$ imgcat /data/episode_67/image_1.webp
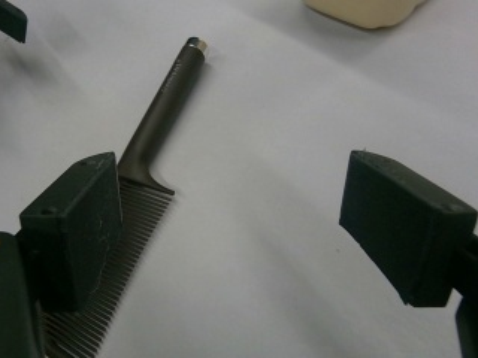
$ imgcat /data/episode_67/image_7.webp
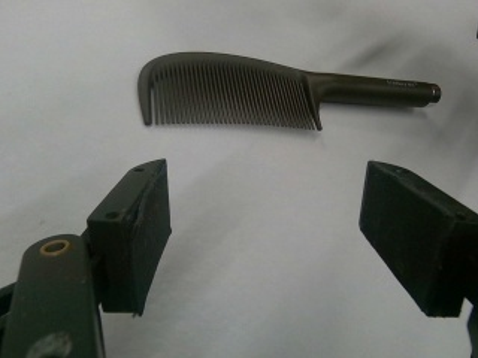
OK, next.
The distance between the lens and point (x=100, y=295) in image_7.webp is 7 cm.
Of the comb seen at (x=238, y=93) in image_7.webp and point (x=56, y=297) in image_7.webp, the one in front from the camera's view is point (x=56, y=297) in image_7.webp.
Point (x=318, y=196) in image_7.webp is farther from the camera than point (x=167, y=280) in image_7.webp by 5 cm.
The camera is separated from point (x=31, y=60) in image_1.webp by 30 cm.
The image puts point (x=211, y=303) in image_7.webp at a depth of 13 cm.
